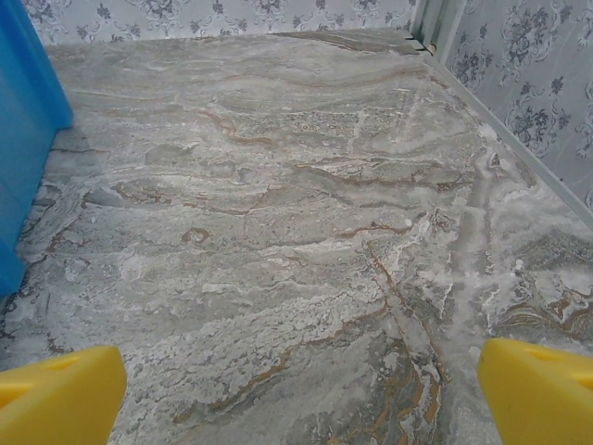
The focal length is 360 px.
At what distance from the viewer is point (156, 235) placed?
201 millimetres

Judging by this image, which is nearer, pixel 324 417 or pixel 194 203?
pixel 324 417

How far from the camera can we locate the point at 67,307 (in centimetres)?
17.1

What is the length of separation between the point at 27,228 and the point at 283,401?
17.0cm

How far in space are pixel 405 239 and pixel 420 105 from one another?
15.1cm

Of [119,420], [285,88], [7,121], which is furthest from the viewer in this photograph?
[285,88]

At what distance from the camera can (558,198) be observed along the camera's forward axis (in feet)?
0.768

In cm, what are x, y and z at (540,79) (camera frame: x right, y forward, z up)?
(22.1, 32.6, 13.1)

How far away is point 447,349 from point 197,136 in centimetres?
20.9

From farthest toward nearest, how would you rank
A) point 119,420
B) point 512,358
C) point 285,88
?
point 285,88
point 119,420
point 512,358

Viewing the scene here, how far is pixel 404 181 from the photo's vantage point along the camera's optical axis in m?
0.239

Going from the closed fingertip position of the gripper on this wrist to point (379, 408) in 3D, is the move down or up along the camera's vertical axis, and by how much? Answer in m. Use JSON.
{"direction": "down", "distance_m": 0.041}

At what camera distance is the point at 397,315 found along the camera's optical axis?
0.176 m

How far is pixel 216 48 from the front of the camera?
0.357 metres

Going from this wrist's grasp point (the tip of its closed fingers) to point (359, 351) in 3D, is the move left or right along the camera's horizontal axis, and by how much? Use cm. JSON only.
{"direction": "right", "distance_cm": 2.7}

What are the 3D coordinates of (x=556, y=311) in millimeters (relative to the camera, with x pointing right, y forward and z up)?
(131, 181, -44)

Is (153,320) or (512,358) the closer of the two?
(512,358)

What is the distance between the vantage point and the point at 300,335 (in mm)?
167

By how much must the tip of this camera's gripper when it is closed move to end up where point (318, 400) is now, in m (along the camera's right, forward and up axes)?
(0.007, 0.056, -0.038)

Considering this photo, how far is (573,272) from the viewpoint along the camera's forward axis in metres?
0.197

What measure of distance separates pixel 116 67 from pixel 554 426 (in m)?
0.378

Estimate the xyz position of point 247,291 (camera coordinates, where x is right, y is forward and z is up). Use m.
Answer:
(-0.025, 0.181, -0.034)

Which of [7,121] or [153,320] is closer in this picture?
[153,320]

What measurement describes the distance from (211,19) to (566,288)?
16.07 inches

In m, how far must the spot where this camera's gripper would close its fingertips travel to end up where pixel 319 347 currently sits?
0.074

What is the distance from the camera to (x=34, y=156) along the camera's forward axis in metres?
0.218

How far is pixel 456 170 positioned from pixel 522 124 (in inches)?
6.33
